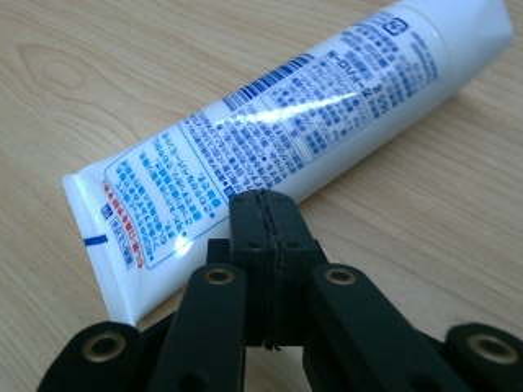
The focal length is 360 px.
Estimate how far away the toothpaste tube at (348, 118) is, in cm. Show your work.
Actual size ≈ 16.2 cm
Edge pixels: (88, 256), (511, 33)
Size in pixels = √((511 − 88)² + (256 − 33)²) = 478 px
Distance = focal length × actual size / size in pixels = 360 × 16.2 / 478 = 12.2 cm
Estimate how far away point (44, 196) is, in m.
0.138
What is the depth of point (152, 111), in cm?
15.1
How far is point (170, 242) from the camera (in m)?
0.110
